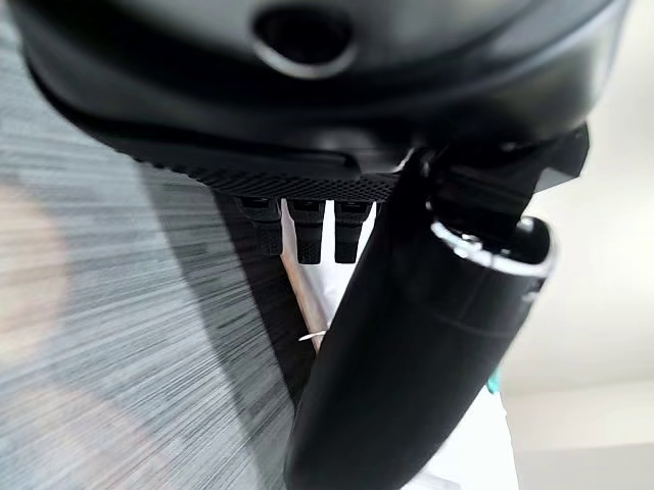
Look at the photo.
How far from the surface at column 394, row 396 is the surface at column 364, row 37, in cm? 6.9 cm or so.
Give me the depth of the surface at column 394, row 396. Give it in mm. The depth is 71 mm.
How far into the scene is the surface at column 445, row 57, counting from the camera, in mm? The depth is 41 mm.
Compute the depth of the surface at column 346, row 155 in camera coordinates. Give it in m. I'd estimate 0.061 m.
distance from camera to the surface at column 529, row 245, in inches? It's roughly 2.4 in from the lens.
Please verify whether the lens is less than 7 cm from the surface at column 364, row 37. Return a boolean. True
